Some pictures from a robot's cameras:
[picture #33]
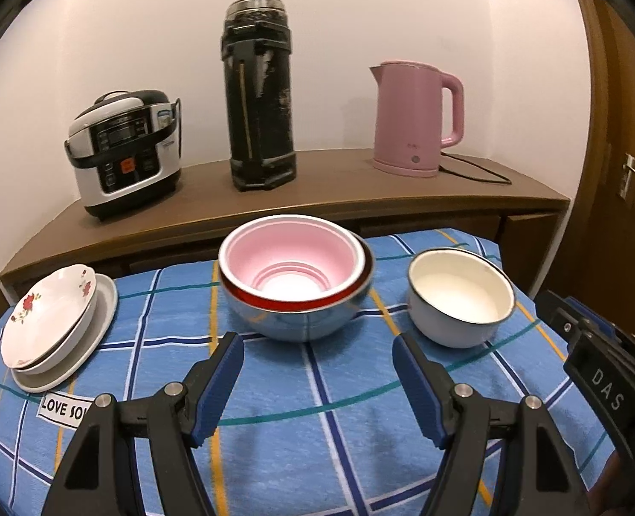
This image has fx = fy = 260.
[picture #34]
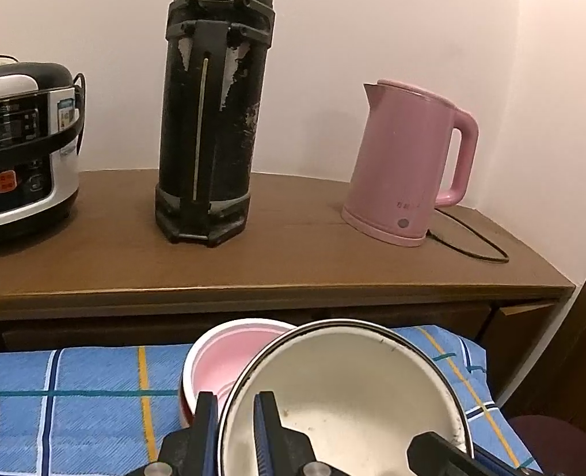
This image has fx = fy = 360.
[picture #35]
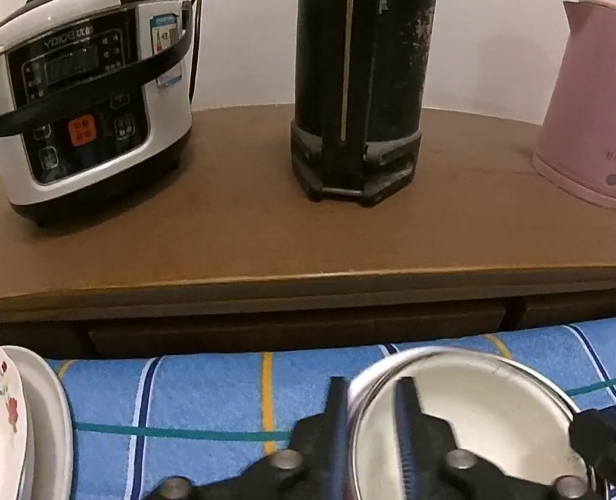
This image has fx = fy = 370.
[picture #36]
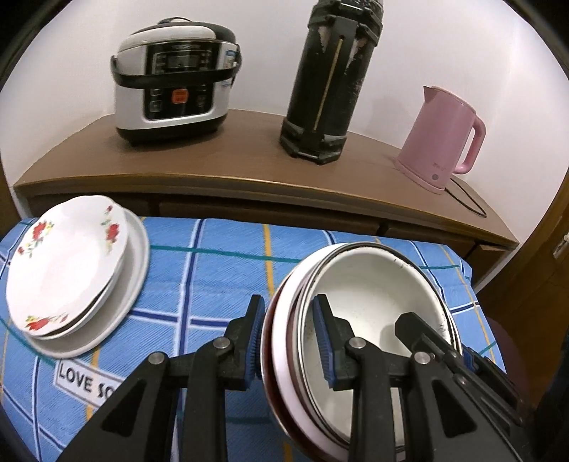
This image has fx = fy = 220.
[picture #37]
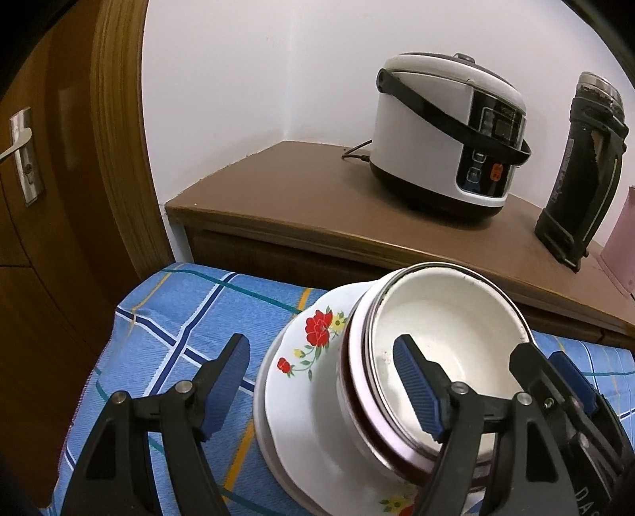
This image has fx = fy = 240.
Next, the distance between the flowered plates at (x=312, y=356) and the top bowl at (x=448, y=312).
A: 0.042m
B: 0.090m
B

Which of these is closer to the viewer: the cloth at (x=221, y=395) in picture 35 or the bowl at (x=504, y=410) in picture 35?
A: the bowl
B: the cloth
A

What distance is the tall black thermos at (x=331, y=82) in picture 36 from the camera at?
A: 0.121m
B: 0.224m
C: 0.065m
B

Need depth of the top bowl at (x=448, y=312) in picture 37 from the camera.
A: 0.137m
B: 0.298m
A

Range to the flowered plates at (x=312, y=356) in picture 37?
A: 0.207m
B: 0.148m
B

